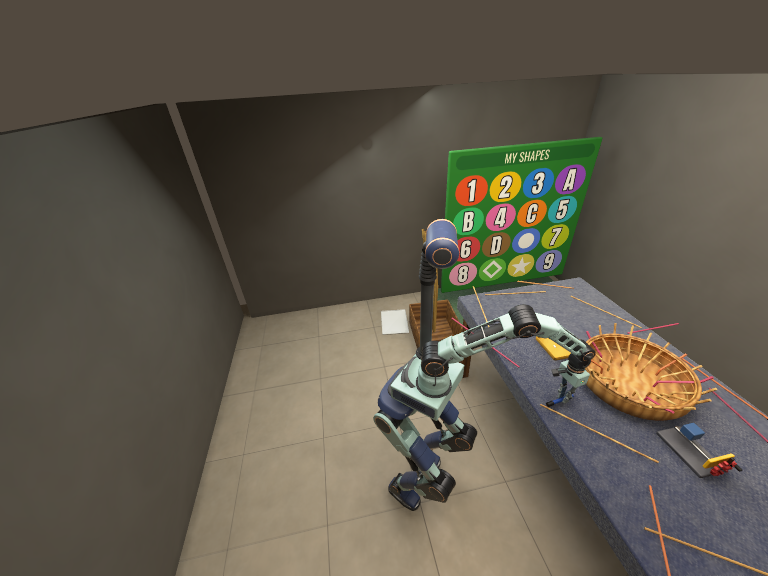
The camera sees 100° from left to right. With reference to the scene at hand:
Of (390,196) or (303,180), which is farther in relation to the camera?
(390,196)

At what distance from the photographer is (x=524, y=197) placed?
2.667 metres

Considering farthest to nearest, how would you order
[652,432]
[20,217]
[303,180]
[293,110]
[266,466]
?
[303,180], [293,110], [266,466], [652,432], [20,217]

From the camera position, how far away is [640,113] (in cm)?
235.5

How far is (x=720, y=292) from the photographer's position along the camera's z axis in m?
2.027

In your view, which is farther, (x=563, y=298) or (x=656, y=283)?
(x=656, y=283)

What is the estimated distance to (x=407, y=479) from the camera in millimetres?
1611

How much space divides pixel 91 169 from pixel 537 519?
2683 mm

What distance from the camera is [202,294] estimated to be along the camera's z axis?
234.0cm

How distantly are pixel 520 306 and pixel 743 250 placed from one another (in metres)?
1.802

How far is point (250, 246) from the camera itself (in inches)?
110.66

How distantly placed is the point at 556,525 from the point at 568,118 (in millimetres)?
2942

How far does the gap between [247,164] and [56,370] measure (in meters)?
1.832

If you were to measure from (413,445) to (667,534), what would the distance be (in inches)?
34.01

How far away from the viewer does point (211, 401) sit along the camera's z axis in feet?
7.298

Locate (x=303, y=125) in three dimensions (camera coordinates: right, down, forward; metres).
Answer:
(-0.594, -1.198, 2.395)

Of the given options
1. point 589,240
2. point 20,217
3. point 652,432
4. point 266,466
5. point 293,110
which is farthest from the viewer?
point 589,240

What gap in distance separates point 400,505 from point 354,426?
0.558 metres

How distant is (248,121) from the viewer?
2315mm

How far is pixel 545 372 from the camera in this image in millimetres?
1582

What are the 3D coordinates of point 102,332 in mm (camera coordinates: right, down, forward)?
(-1148, 181, 1324)

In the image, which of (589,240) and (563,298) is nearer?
(563,298)

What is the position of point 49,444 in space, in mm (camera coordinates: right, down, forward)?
(-1060, 496, 1029)
